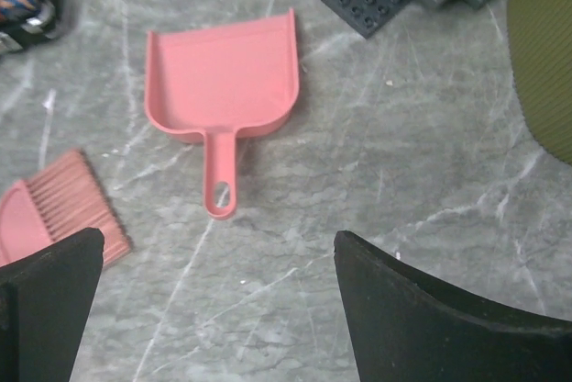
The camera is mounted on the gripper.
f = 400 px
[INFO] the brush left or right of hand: left
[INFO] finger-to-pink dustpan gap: 260 mm
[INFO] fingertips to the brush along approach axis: 151 mm
